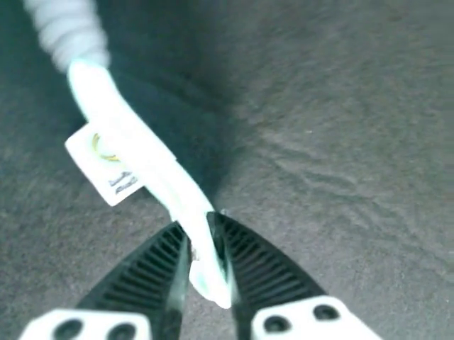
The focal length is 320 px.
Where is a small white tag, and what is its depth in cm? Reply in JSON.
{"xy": [108, 173], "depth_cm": 12.7}
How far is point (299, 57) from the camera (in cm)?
12.9
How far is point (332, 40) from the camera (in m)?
0.130
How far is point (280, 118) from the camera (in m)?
0.136
